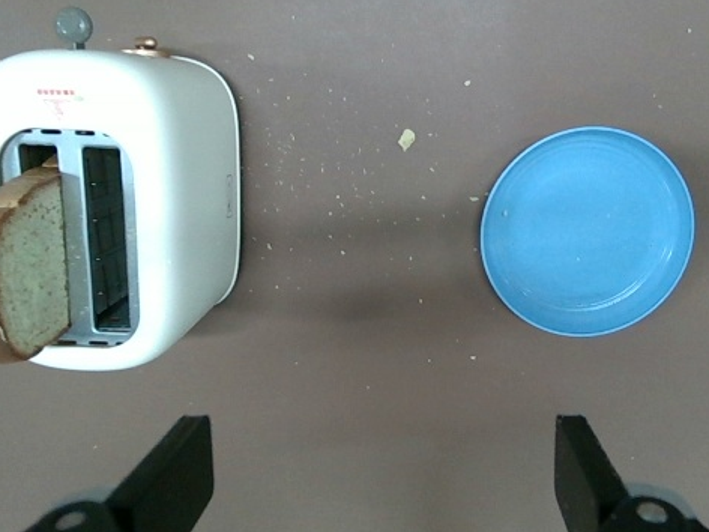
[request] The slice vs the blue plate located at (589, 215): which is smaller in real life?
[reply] the slice
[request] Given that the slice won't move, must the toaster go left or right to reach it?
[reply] left
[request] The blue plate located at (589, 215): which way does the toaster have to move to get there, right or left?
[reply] right
